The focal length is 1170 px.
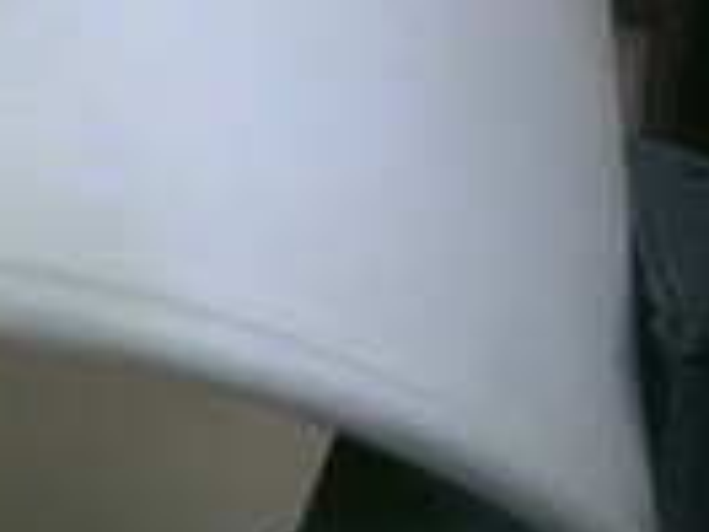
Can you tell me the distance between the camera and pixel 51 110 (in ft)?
0.187

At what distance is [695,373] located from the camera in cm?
6.7

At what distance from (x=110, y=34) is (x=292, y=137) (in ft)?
0.037

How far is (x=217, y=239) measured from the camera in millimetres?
53

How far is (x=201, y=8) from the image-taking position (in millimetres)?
62

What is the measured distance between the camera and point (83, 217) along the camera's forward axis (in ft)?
0.171

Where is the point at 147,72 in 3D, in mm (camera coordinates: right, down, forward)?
(-10, -10, 58)

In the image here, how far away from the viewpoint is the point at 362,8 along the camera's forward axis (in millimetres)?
65

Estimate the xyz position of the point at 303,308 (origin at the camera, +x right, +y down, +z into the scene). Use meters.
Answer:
(-0.002, 0.002, 0.052)

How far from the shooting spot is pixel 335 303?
0.175 feet

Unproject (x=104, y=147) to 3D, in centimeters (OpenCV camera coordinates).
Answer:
(-1.1, -0.6, 5.5)

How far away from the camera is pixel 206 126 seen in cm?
5.6

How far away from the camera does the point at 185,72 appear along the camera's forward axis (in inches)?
2.30
